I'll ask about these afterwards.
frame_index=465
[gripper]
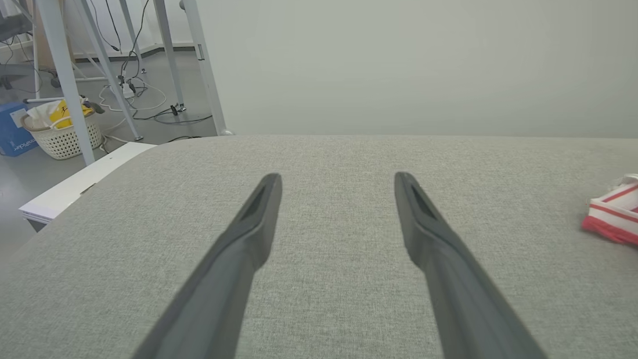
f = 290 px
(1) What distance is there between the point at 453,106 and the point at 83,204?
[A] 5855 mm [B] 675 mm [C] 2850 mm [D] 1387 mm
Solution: B
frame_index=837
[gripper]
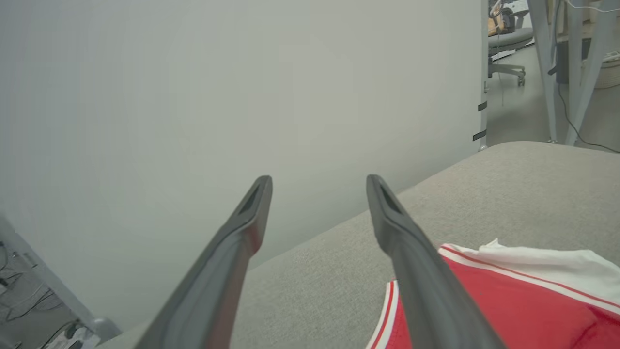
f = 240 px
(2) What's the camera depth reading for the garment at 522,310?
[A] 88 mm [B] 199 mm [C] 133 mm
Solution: B
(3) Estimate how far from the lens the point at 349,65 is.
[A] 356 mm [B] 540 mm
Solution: B
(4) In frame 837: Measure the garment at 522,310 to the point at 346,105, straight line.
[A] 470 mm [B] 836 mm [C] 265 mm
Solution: A
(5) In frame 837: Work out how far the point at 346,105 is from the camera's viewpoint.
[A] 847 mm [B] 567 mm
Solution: B
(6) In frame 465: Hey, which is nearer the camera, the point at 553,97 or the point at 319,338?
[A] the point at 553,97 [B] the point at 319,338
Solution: B
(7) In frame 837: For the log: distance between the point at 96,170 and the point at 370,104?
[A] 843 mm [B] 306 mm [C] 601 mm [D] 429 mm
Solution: C
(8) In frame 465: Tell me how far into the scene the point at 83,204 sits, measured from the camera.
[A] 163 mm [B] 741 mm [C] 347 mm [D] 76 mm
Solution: C
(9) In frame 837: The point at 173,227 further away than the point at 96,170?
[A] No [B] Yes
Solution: B
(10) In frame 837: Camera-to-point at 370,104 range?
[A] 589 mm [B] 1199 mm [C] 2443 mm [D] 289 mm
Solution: A
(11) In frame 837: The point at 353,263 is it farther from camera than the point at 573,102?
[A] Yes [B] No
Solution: B
